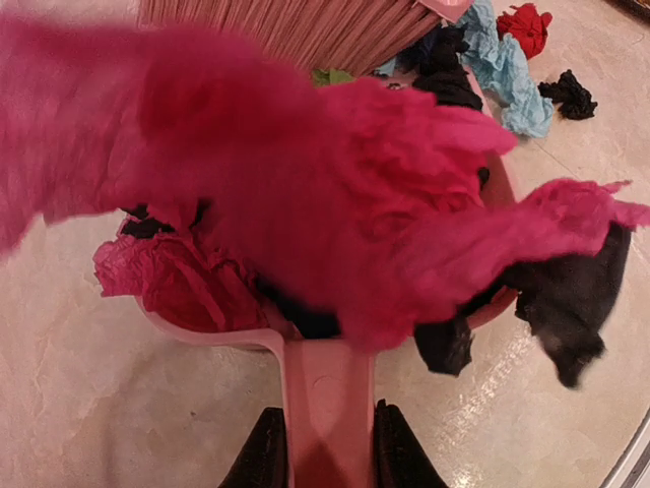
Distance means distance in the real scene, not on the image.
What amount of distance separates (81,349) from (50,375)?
0.03 m

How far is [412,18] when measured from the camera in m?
0.12

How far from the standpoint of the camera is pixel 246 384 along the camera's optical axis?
0.414 feet

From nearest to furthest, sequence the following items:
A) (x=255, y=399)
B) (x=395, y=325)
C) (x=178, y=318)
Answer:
(x=395, y=325)
(x=178, y=318)
(x=255, y=399)

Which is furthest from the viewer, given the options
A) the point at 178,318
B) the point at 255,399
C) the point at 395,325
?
the point at 255,399

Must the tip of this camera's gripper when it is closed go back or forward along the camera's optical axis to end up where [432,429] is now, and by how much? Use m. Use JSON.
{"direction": "forward", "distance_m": 0.021}

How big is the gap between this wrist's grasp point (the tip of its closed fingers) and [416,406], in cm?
4.1

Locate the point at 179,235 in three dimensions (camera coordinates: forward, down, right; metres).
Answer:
(0.102, -0.003, -0.044)

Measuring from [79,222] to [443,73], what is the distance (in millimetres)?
189

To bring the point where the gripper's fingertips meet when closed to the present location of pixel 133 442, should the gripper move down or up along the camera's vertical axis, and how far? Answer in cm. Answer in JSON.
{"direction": "down", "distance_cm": 3.4}

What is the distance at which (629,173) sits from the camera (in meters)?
0.14

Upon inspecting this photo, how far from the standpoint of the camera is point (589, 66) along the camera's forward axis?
6.17 inches

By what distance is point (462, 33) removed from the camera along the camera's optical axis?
0.14 meters

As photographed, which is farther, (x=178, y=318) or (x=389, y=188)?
(x=178, y=318)

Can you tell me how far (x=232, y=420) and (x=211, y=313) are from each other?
0.05m

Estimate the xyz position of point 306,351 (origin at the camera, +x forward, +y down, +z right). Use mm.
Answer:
(86, 26, -5)

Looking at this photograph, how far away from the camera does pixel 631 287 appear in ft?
0.40

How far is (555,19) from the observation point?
0.17 metres

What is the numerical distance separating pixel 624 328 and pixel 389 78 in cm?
15.7

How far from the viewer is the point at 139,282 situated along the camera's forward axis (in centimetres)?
10.4

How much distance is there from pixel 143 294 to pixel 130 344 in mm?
49

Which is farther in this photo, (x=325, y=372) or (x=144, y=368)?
(x=144, y=368)

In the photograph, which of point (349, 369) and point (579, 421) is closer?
point (349, 369)

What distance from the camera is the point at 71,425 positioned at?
12.4 centimetres

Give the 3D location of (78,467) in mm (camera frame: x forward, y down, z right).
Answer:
(118, 105, -117)

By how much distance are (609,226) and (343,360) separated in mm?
68

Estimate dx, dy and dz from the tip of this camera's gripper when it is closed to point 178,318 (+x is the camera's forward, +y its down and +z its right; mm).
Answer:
(6, -29, -45)
